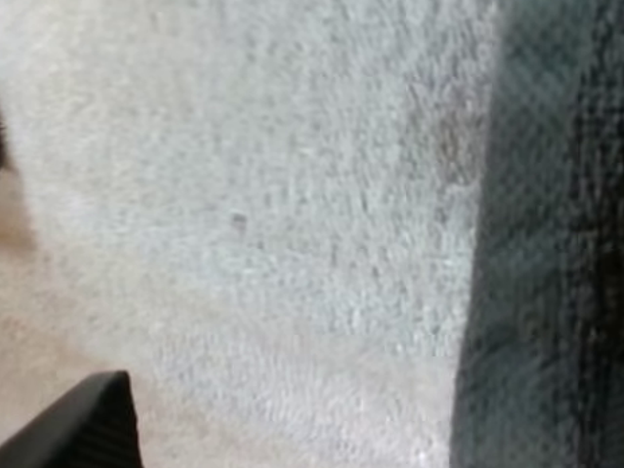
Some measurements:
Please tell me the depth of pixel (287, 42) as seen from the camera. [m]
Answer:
0.193
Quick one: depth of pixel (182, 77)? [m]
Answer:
0.223
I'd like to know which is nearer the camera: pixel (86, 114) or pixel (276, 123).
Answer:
pixel (276, 123)
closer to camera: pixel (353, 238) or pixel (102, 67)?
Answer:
pixel (353, 238)
